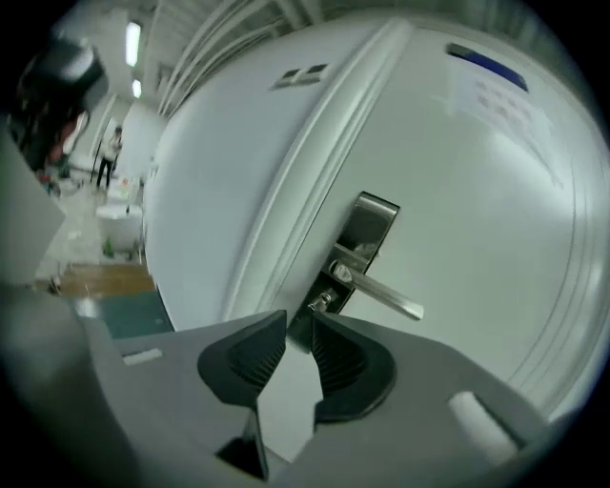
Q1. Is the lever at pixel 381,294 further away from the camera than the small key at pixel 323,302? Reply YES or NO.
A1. NO

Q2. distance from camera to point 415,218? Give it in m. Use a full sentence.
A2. Along the camera's viewing axis, point 415,218 is 0.200 m out.

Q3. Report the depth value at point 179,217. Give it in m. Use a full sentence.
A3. Along the camera's viewing axis, point 179,217 is 0.538 m out.

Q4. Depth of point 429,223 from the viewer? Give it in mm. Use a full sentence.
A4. Measured from the camera, point 429,223 is 188 mm away.

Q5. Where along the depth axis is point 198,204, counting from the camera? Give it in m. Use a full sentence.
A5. Looking through the camera, point 198,204 is about 0.471 m away.

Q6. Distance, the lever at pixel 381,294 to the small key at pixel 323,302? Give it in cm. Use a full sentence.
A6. In the real scene, the lever at pixel 381,294 and the small key at pixel 323,302 are separated by 12.3 cm, point to point.

